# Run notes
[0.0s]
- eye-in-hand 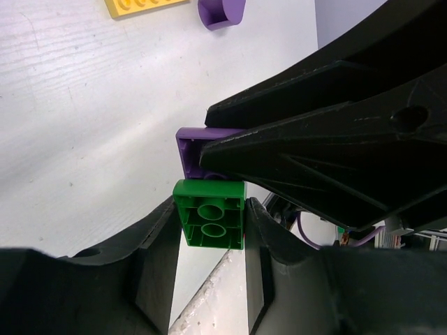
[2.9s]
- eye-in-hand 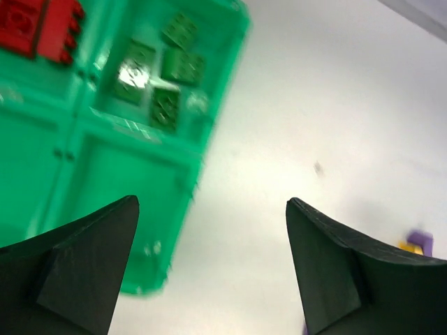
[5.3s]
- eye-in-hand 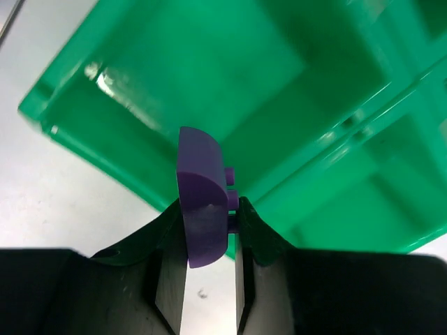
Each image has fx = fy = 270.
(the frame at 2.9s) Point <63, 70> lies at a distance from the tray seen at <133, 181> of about 137 millimeters.
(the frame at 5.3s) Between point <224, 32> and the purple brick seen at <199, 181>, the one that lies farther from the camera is point <224, 32>.
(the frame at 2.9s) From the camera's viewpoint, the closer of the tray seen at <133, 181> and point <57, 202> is point <57, 202>.
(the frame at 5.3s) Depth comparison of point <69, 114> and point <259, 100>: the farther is point <259, 100>.
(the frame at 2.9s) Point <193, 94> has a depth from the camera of 322 millimeters.
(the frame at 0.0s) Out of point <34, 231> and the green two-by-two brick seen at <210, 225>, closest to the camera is the green two-by-two brick seen at <210, 225>.
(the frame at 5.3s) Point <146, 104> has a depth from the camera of 201 millimeters.
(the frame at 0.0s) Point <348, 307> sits 31 millimeters from the camera.
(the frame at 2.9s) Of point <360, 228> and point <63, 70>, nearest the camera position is point <63, 70>.
